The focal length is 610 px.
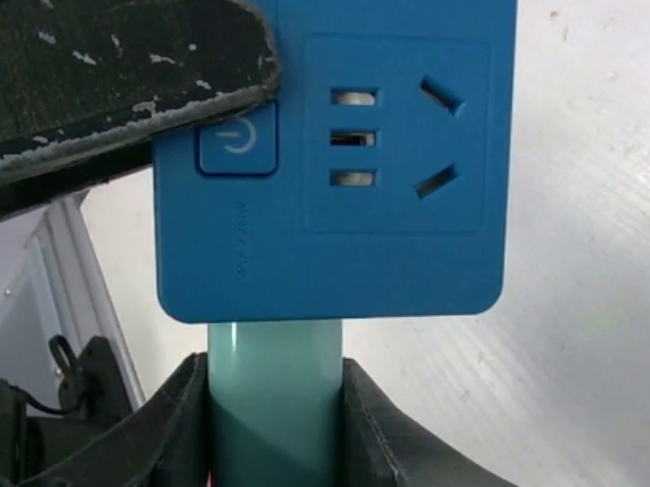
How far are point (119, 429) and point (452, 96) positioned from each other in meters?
0.075

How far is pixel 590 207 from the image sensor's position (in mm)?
243

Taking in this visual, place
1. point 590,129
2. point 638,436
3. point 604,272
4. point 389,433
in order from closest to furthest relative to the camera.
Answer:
point 389,433 → point 638,436 → point 604,272 → point 590,129

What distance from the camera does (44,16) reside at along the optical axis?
79 millimetres

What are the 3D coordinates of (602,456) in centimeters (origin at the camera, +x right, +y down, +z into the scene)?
(9.7, 7.5, 21.3)

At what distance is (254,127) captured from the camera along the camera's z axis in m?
0.093

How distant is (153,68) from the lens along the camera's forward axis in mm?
83

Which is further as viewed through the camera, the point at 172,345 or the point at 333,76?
the point at 172,345

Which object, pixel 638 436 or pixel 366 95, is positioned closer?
pixel 366 95

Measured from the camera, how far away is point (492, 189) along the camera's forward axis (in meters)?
0.102

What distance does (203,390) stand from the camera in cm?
12.1

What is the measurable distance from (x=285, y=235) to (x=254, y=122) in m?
0.018

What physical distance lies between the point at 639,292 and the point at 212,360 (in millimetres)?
170

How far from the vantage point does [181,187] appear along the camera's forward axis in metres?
0.092

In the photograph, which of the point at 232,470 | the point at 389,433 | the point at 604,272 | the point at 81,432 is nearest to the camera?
the point at 389,433

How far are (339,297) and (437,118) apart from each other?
0.105ft

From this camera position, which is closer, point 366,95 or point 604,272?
point 366,95

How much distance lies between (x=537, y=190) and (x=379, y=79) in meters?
0.180

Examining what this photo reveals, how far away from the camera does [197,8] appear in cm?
8.5

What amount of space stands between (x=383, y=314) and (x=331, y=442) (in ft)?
0.112

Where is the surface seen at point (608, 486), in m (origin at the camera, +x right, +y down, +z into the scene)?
(0.016, 0.014, 0.034)

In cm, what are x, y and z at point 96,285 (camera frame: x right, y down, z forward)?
(-18.7, 3.4, 48.6)

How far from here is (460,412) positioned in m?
0.253
